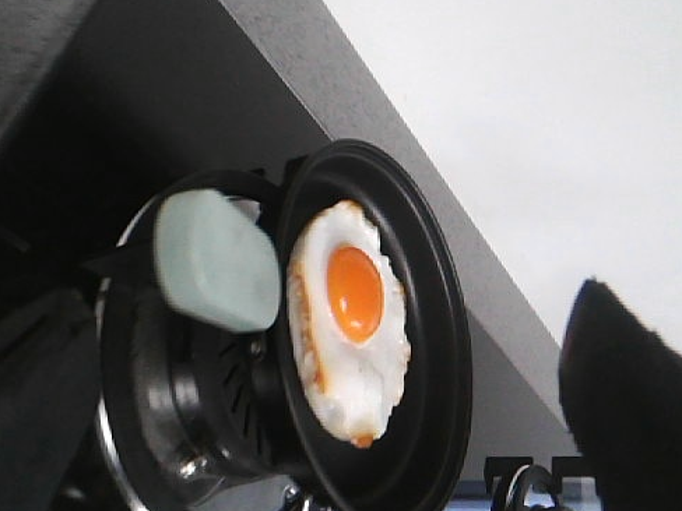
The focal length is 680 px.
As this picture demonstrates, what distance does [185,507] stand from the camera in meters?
0.287

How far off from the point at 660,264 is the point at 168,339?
536mm

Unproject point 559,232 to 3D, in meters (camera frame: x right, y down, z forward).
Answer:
(0.210, -0.022, 0.657)

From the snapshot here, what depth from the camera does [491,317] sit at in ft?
2.195

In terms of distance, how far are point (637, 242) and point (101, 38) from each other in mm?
524

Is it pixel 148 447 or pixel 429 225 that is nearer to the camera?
pixel 148 447

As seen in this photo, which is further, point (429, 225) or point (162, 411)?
point (429, 225)

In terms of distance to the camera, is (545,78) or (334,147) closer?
(334,147)

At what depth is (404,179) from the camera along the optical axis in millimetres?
353

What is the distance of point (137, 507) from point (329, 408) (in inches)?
3.17

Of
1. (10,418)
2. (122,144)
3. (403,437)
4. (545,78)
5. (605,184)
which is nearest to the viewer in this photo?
(10,418)

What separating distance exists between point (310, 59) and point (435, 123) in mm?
148

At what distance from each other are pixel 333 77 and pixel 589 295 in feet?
1.322

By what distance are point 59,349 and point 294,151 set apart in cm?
34.0

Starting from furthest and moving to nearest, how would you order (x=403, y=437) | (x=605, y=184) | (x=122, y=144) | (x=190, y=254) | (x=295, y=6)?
(x=605, y=184), (x=295, y=6), (x=403, y=437), (x=122, y=144), (x=190, y=254)

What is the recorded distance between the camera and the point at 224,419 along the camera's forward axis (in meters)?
0.286

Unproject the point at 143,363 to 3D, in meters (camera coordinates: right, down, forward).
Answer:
(-0.079, 0.043, 0.281)

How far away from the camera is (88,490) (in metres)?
0.263

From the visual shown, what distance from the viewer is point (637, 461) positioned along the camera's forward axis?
0.087 metres

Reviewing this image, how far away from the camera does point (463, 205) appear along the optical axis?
0.651 metres

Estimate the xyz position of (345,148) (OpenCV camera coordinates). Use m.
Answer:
(0.002, -0.048, 0.305)

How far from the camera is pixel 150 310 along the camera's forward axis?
0.941ft

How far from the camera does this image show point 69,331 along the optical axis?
0.091 m
